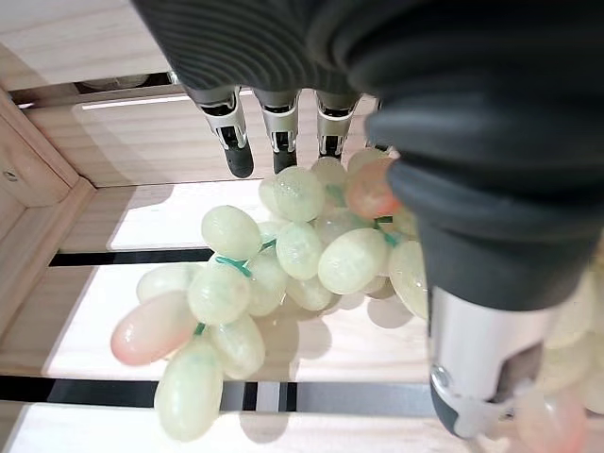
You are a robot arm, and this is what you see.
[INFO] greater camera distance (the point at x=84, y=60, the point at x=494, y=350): The point at x=84, y=60
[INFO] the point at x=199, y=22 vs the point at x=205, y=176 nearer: The point at x=199, y=22
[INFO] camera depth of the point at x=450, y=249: 6.0 cm
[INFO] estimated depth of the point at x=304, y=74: 7.3 cm
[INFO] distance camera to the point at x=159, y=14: 6.0 cm
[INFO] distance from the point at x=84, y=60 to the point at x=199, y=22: 17.4 cm
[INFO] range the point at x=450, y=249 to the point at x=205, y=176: 21.2 cm
